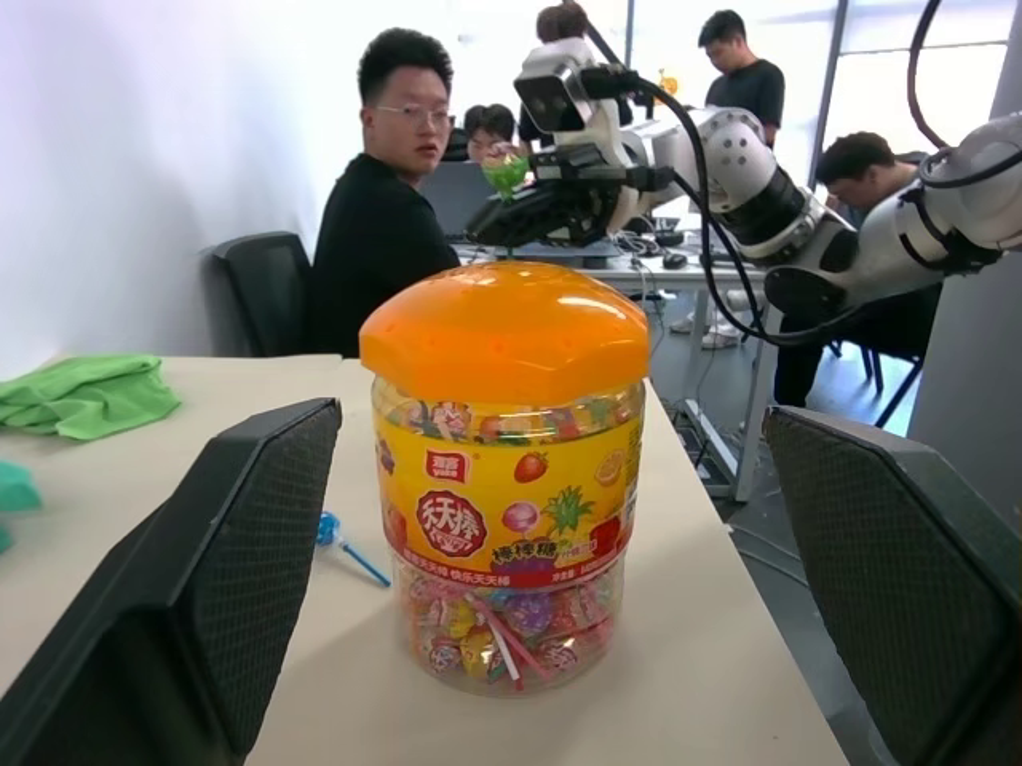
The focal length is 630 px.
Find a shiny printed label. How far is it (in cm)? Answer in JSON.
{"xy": [503, 509], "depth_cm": 26.4}
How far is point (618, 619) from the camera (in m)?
0.367
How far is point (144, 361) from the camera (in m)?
0.695
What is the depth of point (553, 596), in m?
0.285
